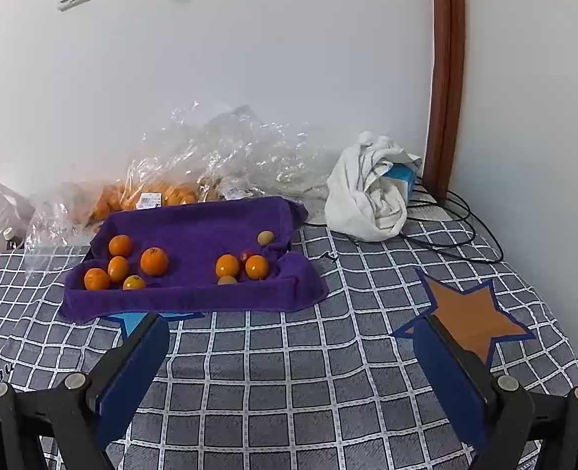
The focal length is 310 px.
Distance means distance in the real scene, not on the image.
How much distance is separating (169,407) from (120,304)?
16.3cm

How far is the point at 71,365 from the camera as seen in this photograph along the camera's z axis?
28.6cm

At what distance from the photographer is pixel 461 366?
73 mm

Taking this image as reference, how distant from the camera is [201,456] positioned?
22.0 centimetres

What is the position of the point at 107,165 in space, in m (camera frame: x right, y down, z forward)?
(-0.427, -0.162, 0.619)

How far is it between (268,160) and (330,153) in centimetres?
12.5

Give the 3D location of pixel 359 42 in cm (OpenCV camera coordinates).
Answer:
(14.6, -40.0, 54.0)

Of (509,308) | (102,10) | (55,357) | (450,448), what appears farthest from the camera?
(102,10)

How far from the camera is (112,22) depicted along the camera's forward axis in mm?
446

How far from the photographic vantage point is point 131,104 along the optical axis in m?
0.56

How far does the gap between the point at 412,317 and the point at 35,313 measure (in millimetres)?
540

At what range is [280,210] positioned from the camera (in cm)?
50.6

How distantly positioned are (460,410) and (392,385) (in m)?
0.23

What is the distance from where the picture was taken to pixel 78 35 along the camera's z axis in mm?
441

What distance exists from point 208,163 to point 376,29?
0.46 m

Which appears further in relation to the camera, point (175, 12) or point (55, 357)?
point (175, 12)

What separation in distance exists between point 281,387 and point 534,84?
57.0 centimetres

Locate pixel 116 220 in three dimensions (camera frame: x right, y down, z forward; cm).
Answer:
(-31.8, -2.7, 50.5)

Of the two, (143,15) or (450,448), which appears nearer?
(450,448)

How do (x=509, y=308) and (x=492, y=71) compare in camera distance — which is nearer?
(x=509, y=308)

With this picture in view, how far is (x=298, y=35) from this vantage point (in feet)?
1.72

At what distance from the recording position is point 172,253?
0.46 metres

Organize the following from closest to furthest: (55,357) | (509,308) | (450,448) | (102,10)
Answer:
(450,448), (55,357), (509,308), (102,10)
